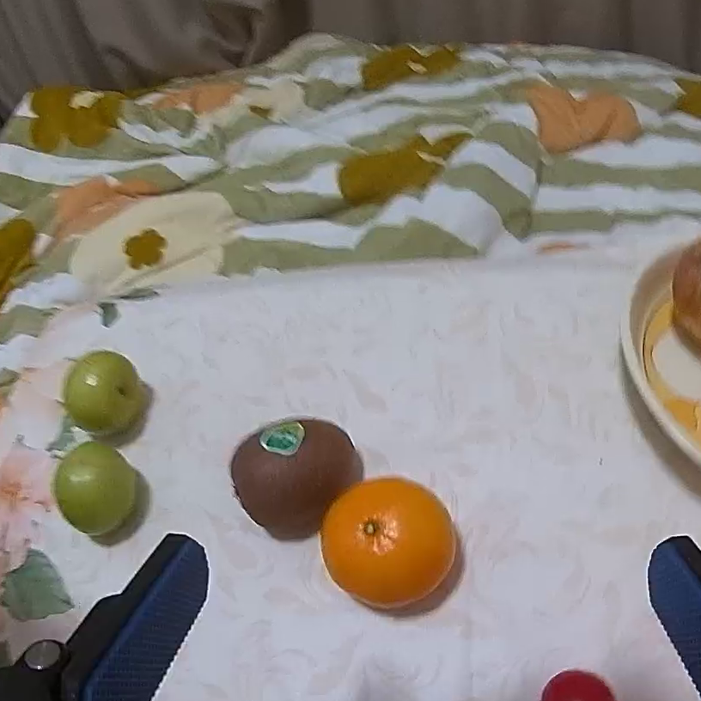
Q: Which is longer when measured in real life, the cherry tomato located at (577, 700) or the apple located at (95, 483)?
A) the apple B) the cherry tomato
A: A
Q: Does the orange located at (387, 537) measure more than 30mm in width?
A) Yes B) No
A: A
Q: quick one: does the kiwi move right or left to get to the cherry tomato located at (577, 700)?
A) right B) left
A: A
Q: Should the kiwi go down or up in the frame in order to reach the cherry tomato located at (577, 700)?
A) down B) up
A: A
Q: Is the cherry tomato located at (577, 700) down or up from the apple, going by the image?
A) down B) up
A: A
